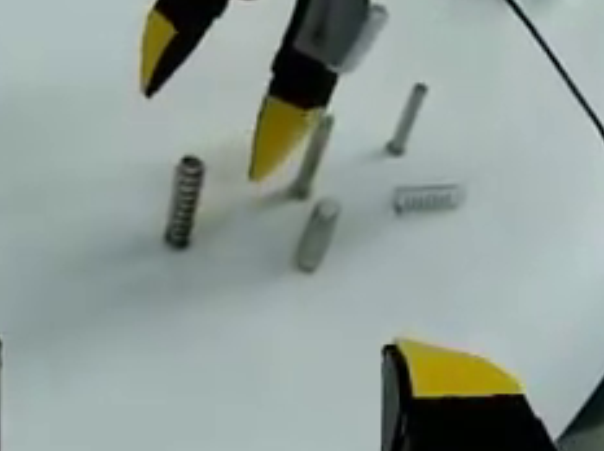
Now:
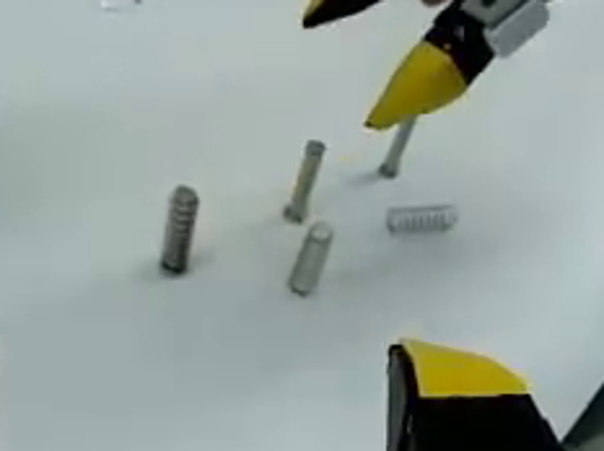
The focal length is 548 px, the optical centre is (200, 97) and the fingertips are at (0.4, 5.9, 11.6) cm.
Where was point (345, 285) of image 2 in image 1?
[349, 264]
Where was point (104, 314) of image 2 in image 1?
[107, 292]
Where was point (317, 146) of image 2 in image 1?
[326, 119]
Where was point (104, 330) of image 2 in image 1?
[107, 306]
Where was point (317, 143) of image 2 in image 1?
[326, 117]
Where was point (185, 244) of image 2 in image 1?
[189, 217]
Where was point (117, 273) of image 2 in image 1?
[121, 248]
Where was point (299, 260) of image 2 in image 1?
[304, 237]
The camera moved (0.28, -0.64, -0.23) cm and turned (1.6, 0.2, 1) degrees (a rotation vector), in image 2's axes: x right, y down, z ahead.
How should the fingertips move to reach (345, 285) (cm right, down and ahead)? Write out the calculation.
In image 1: (349, 264)
Lens distortion: too large to triangulate
Depth ≈ 30.5 cm
Right of the camera ≈ 8.6 cm
Down from the camera ≈ 11.2 cm
From the fingertips = (right, down, depth) - fingertips = (8.6, 11.2, 30.5) - (0.4, 5.9, 11.6) = (8.2, 5.3, 18.9) cm
Between the fingers? no
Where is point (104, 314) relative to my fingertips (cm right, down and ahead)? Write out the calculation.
In image 1: (107, 292)
Lens distortion: too large to triangulate
Depth ≈ 26.8 cm
Right of the camera ≈ -5.0 cm
Down from the camera ≈ 11.4 cm
From the fingertips = (right, down, depth) - fingertips = (-5.0, 11.4, 26.8) - (0.4, 5.9, 11.6) = (-5.4, 5.5, 15.2) cm
Between the fingers? no
